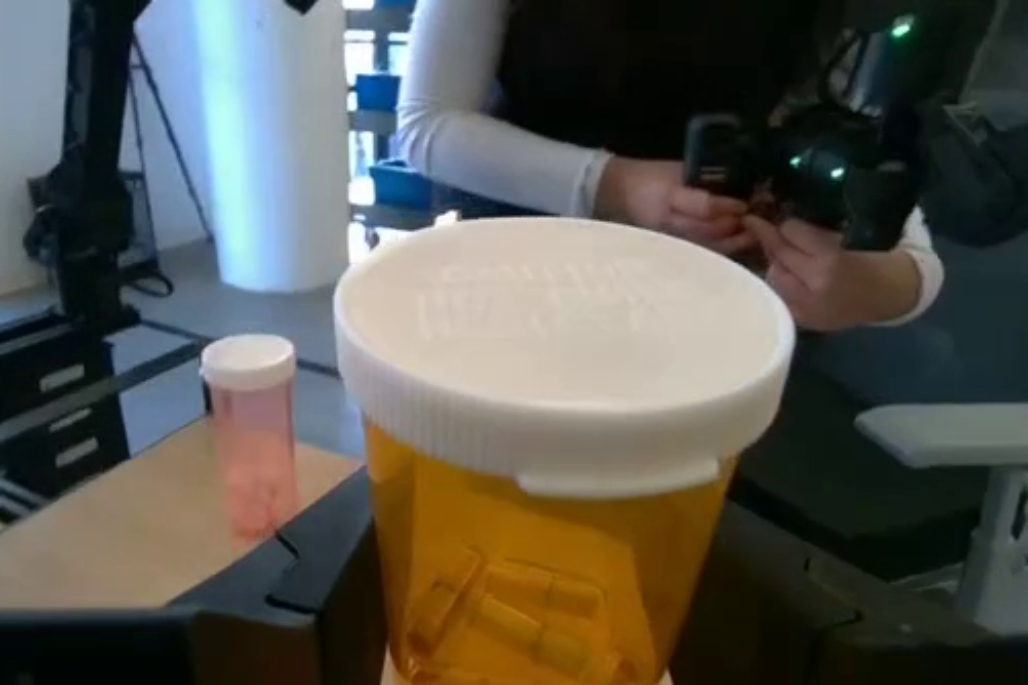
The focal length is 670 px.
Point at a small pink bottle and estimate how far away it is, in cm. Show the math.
Pixel: (249, 361)
Endpoints: (214, 437), (291, 435)
Size in the image = sqrt((291 - 214)^2 + (437 - 435)^2) = 77 px
Real size: about 2.3 cm
Depth = focal length * real size / size in the image = 670 * 2.3 / 77 = 20.0 cm
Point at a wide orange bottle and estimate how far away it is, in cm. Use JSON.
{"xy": [565, 347], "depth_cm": 6.8}
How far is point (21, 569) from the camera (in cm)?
20.7
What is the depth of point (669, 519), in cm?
6.7
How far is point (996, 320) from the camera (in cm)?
78.3
